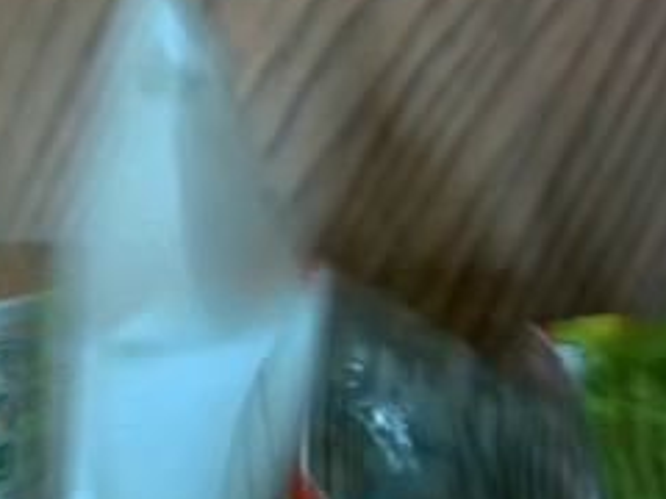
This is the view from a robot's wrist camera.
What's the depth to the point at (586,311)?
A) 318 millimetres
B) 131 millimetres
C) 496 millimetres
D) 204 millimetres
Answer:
D)
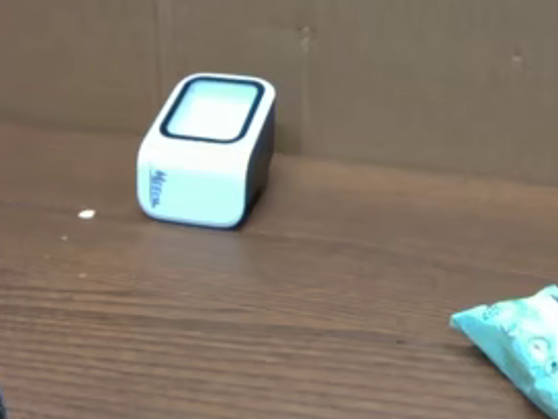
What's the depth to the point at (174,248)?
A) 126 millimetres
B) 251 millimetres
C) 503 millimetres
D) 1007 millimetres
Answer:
C)
